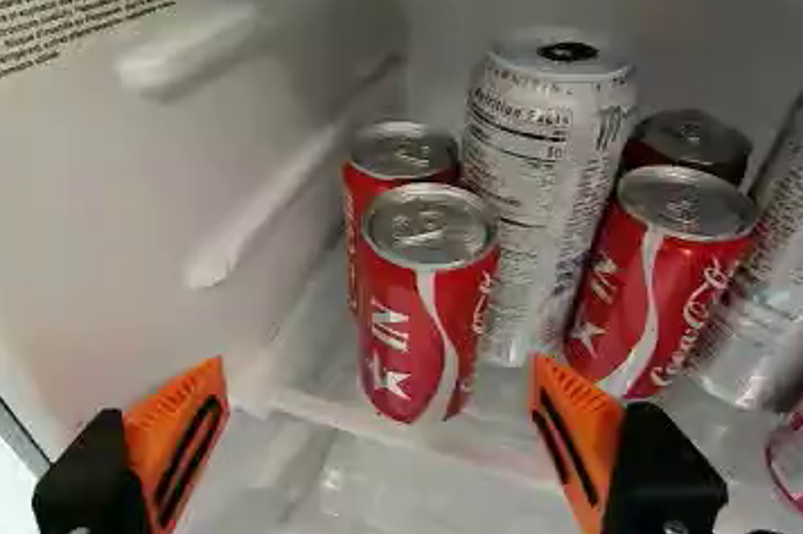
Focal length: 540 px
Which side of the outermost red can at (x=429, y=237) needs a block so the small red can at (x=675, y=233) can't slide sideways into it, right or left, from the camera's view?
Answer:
Right.
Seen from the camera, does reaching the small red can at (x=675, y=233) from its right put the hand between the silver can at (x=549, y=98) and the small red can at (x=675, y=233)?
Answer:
No.
